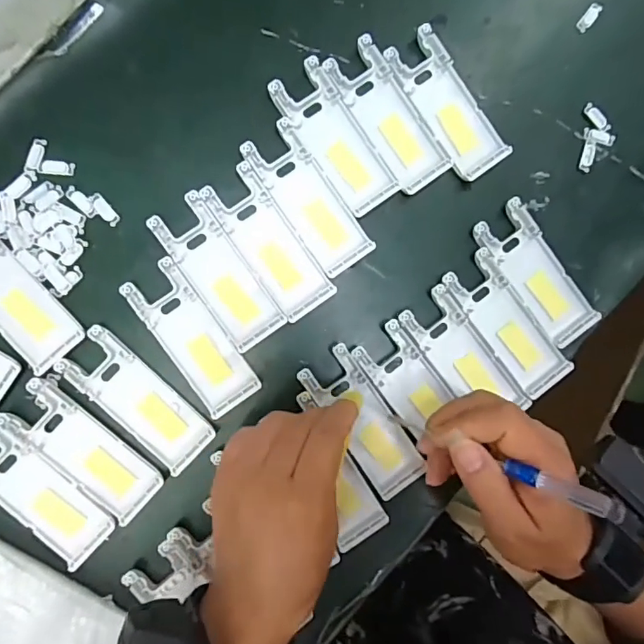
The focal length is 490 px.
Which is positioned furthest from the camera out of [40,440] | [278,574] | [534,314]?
[534,314]

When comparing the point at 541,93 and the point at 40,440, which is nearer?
the point at 40,440

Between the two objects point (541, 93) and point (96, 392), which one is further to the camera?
point (541, 93)

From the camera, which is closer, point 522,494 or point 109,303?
point 522,494

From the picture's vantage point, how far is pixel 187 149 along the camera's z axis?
0.332 meters

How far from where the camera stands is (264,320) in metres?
0.333

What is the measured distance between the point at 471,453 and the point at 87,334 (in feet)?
0.796

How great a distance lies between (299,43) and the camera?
0.337 m

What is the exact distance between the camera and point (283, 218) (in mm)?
336

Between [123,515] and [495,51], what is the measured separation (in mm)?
406

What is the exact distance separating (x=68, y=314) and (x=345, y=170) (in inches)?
8.16

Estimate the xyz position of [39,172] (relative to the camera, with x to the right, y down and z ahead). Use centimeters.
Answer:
(-18.2, -9.6, 31.7)

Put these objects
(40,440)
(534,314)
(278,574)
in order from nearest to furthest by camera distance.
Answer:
(278,574) < (40,440) < (534,314)

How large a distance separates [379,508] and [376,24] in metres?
0.334

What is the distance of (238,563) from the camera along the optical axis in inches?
10.11

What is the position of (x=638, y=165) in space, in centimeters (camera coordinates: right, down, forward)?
(23.3, -11.5, 36.2)

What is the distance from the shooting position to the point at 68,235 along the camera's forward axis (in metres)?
0.319

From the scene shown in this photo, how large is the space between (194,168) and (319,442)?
20.0 cm

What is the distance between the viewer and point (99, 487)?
0.322 m

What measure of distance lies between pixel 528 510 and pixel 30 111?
1.254 feet

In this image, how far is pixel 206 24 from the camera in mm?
330

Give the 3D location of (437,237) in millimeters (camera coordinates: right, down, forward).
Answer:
(83, -61, 354)

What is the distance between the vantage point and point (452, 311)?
346 mm
